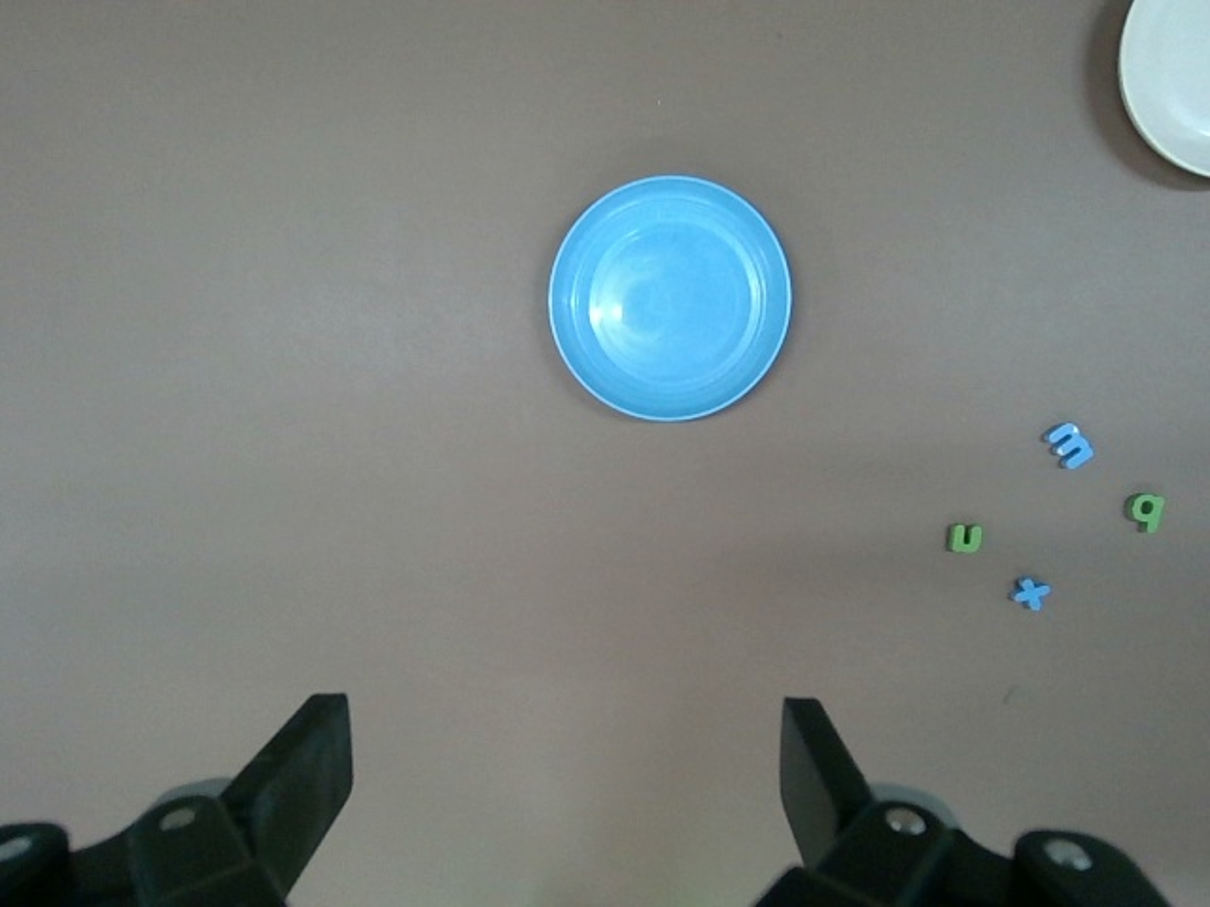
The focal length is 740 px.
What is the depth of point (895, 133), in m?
0.601
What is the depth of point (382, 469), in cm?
65.3
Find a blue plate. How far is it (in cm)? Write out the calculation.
Pixel: (670, 278)
Opposite edges: (670, 176), (670, 420)
Size in the image = 420 − 176 = 244 px
True size ≈ 20.0 cm
Depth = focal length × true size ÷ size in the image = 740 × 20.0 ÷ 244 = 60.7 cm
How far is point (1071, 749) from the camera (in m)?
0.649
